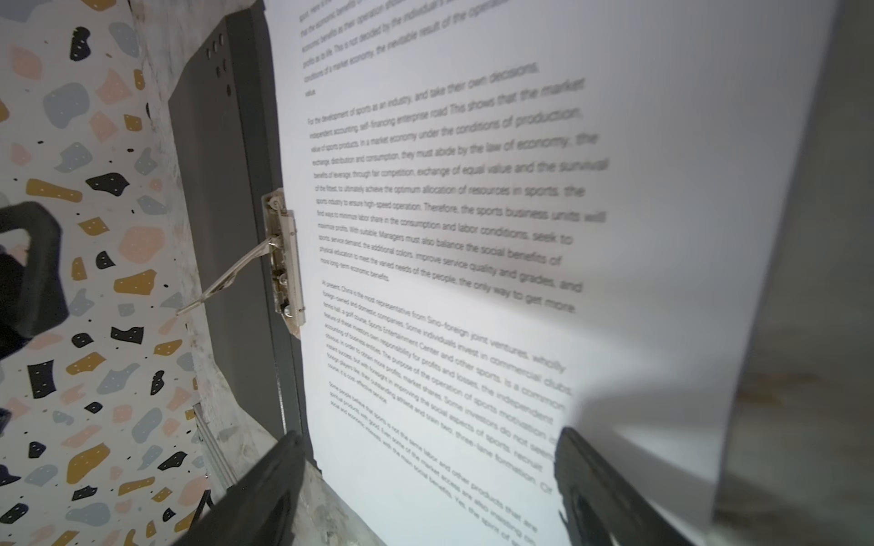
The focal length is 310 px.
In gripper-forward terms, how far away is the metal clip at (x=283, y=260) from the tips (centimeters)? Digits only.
12.6
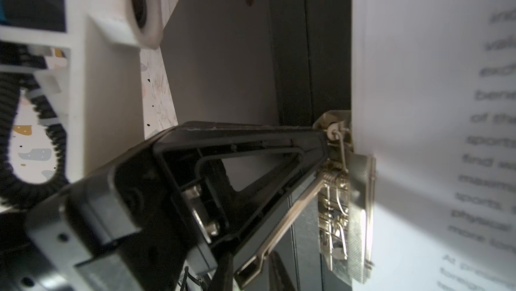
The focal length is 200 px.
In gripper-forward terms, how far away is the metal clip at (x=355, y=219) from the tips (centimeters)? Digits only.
1.4
